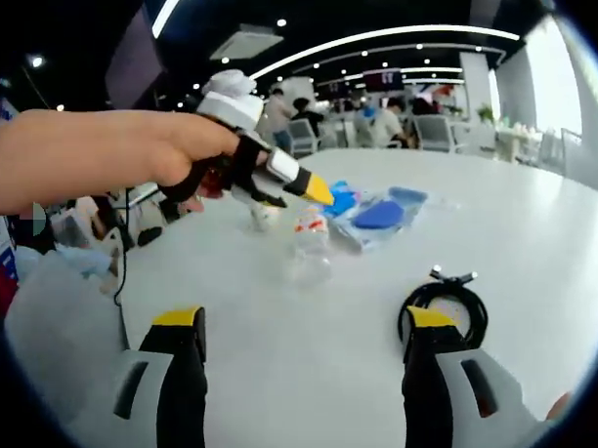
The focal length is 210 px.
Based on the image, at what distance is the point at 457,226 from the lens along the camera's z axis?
0.973 feet

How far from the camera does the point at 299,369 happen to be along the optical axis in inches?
6.59

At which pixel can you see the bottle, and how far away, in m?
(308, 249), 0.283 m

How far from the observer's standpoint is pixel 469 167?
54.1 cm

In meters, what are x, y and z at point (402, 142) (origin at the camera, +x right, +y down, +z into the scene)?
(1.199, -0.954, 2.070)

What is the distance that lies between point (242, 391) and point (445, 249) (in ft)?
1.073

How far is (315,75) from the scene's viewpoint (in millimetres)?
5002

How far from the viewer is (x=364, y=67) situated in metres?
4.360

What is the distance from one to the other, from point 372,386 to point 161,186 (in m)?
0.264

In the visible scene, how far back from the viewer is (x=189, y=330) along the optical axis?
7.9 centimetres

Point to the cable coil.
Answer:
(445, 305)

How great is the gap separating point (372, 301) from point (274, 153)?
0.648 ft

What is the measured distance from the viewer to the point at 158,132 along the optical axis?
0.403 feet

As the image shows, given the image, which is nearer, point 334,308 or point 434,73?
point 334,308

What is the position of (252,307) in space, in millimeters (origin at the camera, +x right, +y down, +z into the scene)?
(-61, 111, 254)

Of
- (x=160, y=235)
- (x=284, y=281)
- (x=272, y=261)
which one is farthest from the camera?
(x=160, y=235)

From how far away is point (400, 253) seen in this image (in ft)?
0.933

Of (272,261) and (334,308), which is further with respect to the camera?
(272,261)

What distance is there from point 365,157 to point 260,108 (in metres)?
0.741
